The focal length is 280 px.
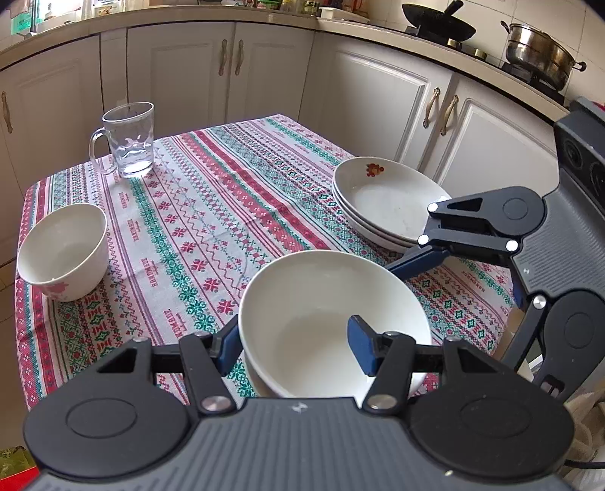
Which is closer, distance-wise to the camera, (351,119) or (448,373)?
(448,373)

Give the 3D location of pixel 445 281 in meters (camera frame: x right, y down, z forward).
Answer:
(0.174, 0.032, 0.308)

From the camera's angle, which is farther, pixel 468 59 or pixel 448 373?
pixel 468 59

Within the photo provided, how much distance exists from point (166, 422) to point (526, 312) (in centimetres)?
16.2

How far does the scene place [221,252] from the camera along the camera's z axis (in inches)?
11.32

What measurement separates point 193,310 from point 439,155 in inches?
34.27

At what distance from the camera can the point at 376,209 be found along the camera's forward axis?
372 mm

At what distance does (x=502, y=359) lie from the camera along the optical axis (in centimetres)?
10.0

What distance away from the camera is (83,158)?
2.298 ft

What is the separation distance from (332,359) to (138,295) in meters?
0.187

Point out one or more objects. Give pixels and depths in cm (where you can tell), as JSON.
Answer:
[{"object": "wide white bowl", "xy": [333, 321], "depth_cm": 18.8}, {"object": "glass mug", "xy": [127, 140]}, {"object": "table", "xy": [212, 212], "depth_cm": 33.2}, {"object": "small white bowl", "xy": [62, 251], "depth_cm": 22.6}]

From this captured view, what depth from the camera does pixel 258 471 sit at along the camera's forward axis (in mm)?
37

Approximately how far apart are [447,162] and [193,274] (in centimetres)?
84.3

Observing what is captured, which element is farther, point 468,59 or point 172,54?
point 172,54

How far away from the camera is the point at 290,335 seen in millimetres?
175

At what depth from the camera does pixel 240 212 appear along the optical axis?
0.336 metres

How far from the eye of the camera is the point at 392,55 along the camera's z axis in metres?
0.738

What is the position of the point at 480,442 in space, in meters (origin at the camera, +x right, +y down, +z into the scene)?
(0.036, 0.037, 0.038)
